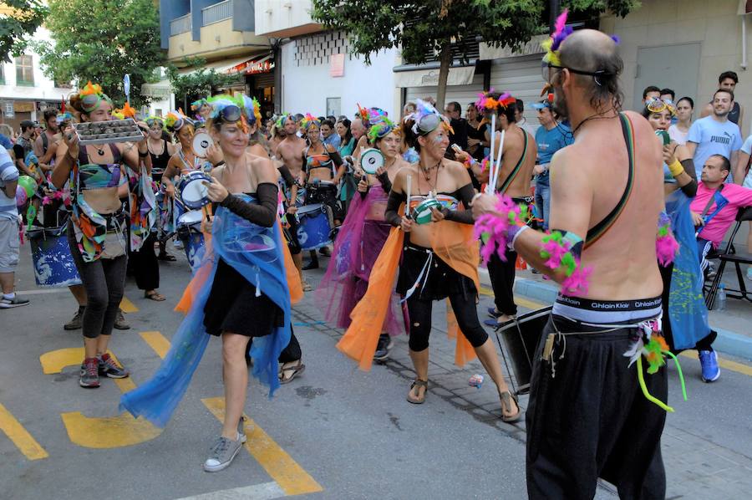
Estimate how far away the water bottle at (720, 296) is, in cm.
669.1
